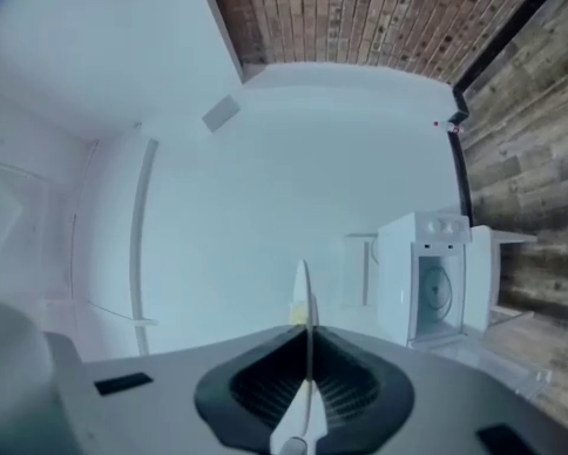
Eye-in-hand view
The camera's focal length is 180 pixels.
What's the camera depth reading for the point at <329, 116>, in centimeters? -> Approximately 93.2 cm
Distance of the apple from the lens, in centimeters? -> Not in this picture
